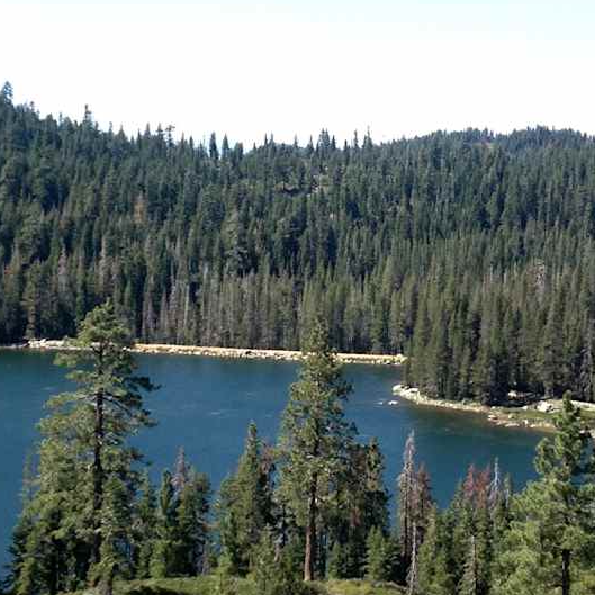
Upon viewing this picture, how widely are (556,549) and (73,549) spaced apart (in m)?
35.4

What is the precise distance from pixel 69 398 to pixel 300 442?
10.6 meters

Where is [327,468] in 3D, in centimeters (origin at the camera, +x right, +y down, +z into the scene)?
(123, 762, 4258)

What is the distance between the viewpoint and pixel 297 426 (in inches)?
1698

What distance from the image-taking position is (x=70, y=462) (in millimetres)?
38770

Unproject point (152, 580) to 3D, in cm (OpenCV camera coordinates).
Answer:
(-651, 1269, 4222)

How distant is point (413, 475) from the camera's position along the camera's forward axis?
78802mm

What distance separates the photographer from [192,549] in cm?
6751

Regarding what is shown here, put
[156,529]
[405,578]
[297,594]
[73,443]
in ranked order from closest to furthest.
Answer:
[297,594] → [73,443] → [156,529] → [405,578]

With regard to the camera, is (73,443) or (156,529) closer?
(73,443)

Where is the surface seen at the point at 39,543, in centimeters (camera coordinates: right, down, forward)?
(-1616, 1553, 5868)

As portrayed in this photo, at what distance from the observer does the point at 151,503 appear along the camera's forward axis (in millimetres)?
59193

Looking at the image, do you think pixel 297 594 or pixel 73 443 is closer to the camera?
pixel 297 594

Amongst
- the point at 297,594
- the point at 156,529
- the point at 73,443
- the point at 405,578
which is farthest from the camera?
the point at 405,578

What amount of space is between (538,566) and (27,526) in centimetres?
3884

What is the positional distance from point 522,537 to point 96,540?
17698mm

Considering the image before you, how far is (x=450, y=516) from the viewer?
70.9m

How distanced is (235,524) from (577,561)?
1404 inches

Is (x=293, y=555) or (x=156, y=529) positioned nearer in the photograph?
(x=293, y=555)

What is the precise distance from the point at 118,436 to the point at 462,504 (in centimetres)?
4130

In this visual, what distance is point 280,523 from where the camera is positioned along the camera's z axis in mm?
69515

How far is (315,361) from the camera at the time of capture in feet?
140

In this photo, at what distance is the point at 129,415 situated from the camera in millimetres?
39722
